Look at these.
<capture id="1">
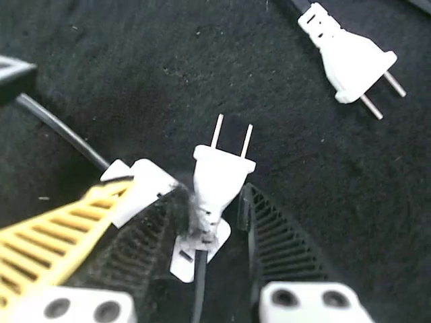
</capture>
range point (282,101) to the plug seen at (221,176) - 43 mm.
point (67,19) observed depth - 123 mm.
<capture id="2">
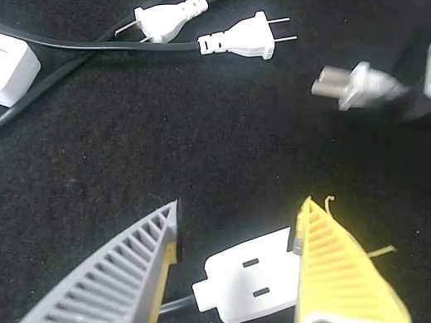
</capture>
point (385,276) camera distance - 166 mm.
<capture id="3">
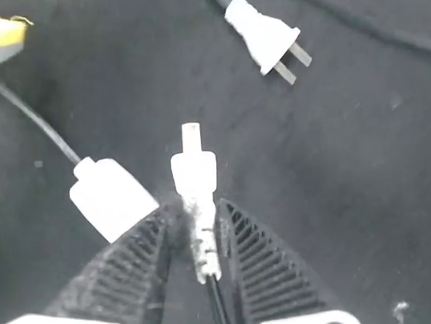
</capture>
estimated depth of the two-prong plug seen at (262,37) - 189 mm.
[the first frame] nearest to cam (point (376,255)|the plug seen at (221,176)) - The plug seen at (221,176).
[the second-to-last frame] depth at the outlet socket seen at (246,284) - 147 mm.
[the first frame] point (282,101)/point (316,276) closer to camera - Point (316,276).
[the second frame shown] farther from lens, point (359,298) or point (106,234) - Point (106,234).
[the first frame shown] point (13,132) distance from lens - 131 mm.
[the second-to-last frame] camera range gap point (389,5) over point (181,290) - 61 mm.
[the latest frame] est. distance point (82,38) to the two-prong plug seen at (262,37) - 96 mm.
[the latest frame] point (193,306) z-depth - 216 mm.
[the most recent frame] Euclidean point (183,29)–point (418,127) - 143 mm.
